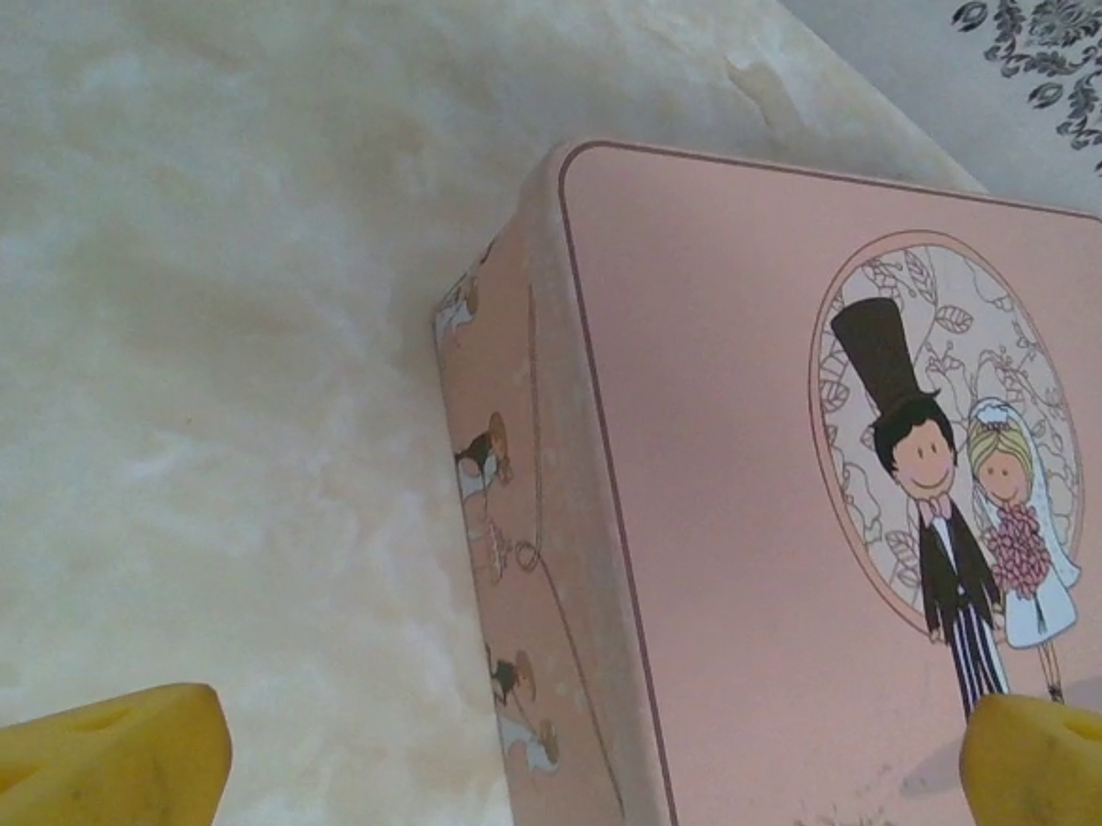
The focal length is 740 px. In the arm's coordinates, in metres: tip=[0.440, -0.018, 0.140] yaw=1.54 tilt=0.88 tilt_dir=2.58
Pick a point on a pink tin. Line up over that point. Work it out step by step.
Pink tin: pixel (753, 283)
Going straight down, the gripper lands at: (353, 691)
Error right in the image ≈ 0.062 m
Error up in the image ≈ 0.095 m
Image right, in the arm's axes = (cos(yaw), sin(yaw)) = (cos(1.54), sin(1.54)) = (0.031, 1.000)
Image up, in the arm's axes = (-sin(yaw), cos(yaw)) = (-1.000, 0.031)
Move = error right × image right + error up × image up = 0.062 × (0.031, 1.000) + 0.095 × (-1.000, 0.031) = (-0.093, 0.065) m
Target = tip + move = (0.440, -0.018) + (-0.093, 0.065) = (0.347, 0.047) m
Length of the move = √((-0.093)² + 0.065²) = 0.113 m
Lined up before the move (within 0.02 m)? 0.113 ≥ 0.02, so no
